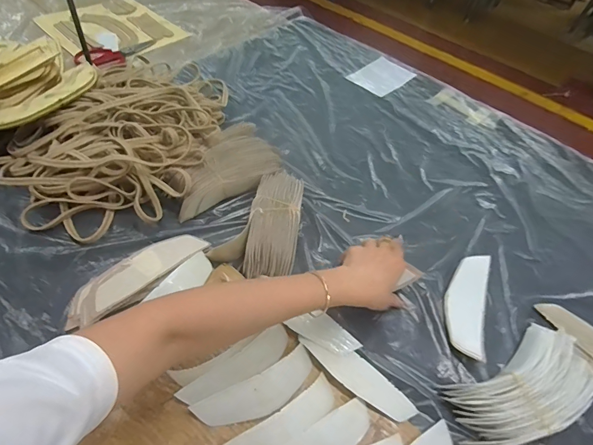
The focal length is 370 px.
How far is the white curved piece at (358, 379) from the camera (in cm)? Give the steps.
Edges: (299, 337), (401, 422)
Physical size ≈ 16.1 cm
Size in pixels = sqrt((401 - 299)^2 + (422 - 337)^2) = 133 px
Depth = focal length * physical size / size in pixels = 370 * 16.1 / 133 = 44.8 cm
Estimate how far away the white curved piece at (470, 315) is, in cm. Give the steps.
Edges: (477, 255), (471, 358)
Physical size ≈ 14.4 cm
Size in pixels = sqrt((477 - 471)^2 + (358 - 255)^2) = 103 px
Depth = focal length * physical size / size in pixels = 370 * 14.4 / 103 = 51.7 cm
